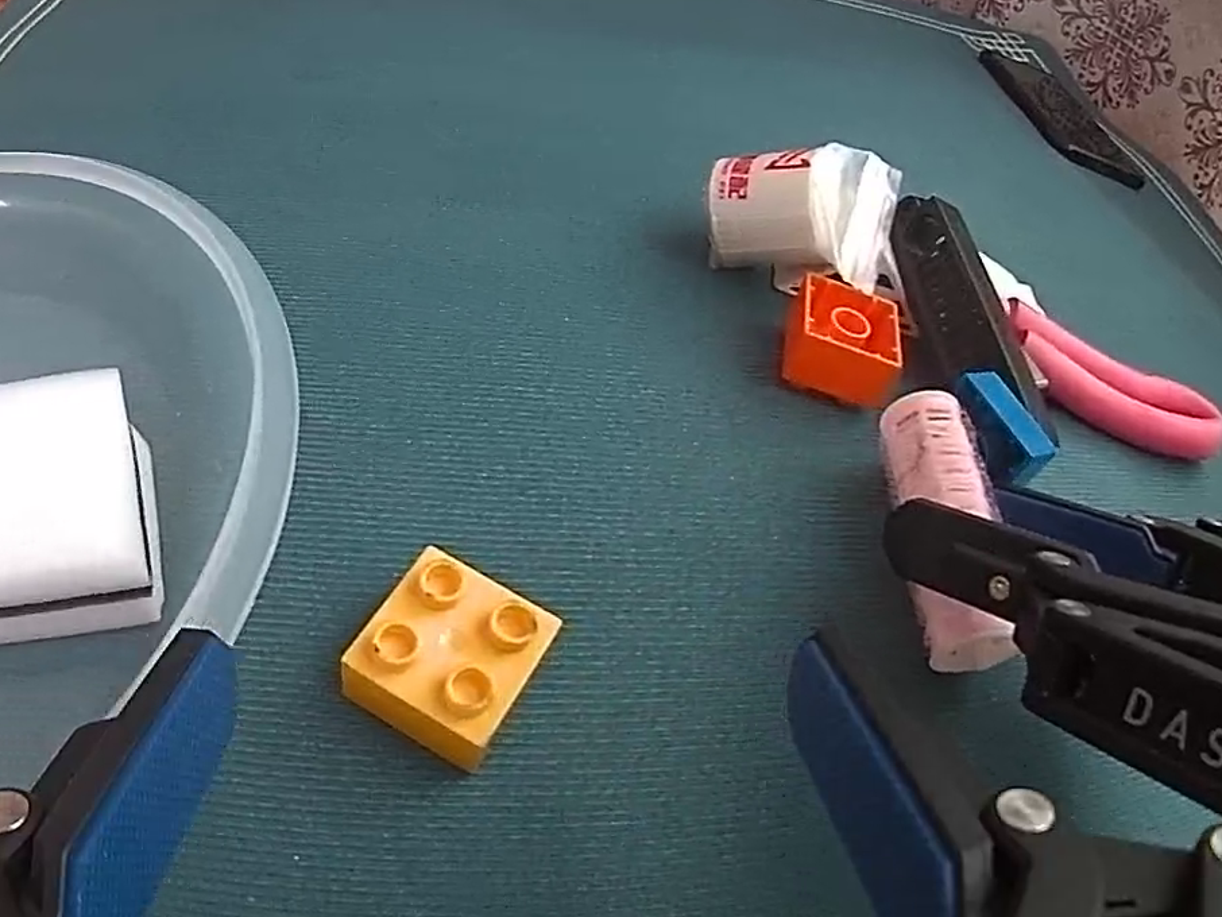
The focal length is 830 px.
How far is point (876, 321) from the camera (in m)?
0.238
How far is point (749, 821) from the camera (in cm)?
15.1
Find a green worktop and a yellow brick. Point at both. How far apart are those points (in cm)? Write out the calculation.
Green worktop: pixel (526, 143), depth ≈ 31.1 cm
Yellow brick: pixel (449, 656), depth ≈ 15.0 cm
Offset in the image plane ≈ 15.2 cm
Depth offset = 31.1 - 15.0 = 16.1 cm
Total distance = sqrt(offset in the image plane^2 + depth offset^2) = sqrt(15.2^2 + 16.1^2) = 22.1 cm
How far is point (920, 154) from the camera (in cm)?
36.1
